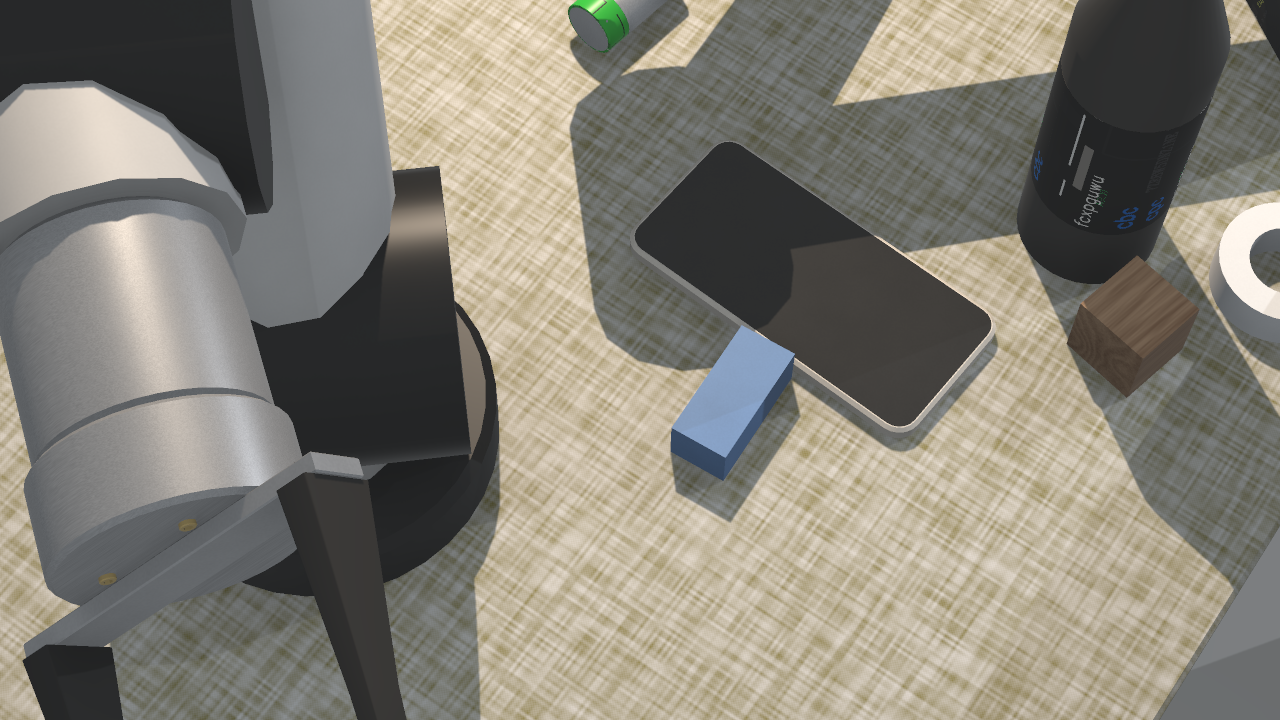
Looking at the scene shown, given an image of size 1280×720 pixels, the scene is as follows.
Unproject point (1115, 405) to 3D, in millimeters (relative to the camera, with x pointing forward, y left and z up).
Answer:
(984, -195, -19)

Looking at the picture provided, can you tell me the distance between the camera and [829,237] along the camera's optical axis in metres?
1.011

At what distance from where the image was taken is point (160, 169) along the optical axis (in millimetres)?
670

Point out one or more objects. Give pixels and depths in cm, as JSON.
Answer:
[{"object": "phone", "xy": [814, 287], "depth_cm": 99.9}]

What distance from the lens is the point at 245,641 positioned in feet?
3.054

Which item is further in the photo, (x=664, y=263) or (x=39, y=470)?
(x=664, y=263)

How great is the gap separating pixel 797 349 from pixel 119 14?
1.274 feet

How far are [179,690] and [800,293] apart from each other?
0.299m

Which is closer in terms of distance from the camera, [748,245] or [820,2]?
[748,245]

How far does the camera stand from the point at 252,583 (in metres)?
0.935

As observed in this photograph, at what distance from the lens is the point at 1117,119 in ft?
2.973

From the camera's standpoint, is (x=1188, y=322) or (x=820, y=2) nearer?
(x=1188, y=322)

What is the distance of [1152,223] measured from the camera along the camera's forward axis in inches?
38.54

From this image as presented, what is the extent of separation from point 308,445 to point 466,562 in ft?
0.369

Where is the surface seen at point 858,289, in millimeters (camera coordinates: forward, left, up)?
(999, -91, 29)

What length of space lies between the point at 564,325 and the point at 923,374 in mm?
150

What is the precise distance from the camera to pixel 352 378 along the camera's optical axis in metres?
0.843

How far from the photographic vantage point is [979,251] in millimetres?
1018
